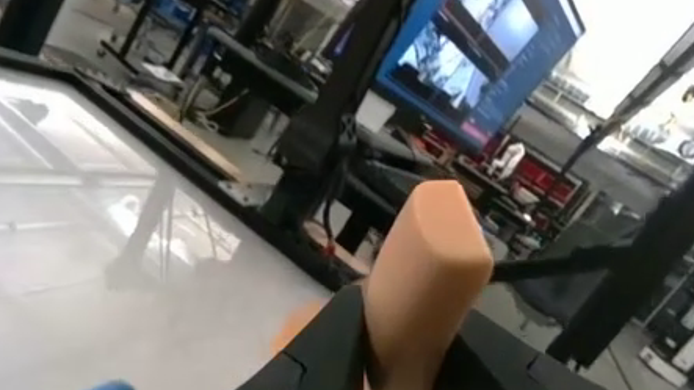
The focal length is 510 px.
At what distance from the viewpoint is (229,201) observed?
63.1 cm

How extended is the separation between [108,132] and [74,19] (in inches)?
184.06

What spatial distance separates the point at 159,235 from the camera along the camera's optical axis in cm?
47.2

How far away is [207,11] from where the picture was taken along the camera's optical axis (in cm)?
457.4

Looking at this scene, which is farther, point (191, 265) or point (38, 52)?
point (38, 52)

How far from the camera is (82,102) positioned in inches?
26.35

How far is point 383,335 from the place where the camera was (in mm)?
84

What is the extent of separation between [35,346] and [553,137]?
4.860 metres

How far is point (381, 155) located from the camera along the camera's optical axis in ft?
3.517

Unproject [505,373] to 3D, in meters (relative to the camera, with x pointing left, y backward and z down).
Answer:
(-0.021, -0.066, 0.024)

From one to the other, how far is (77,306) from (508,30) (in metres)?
1.051

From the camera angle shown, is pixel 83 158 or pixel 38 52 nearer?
pixel 83 158

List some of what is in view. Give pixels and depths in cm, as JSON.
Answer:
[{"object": "orange fork", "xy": [415, 310], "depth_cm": 7.8}]

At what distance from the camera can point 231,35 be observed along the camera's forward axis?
1.160 m

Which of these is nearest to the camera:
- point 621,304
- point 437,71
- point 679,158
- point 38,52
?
point 621,304

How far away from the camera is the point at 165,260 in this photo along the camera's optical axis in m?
0.439

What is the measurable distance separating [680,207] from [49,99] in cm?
70.2

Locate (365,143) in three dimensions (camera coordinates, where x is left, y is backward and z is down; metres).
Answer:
(-0.036, -0.992, -0.099)
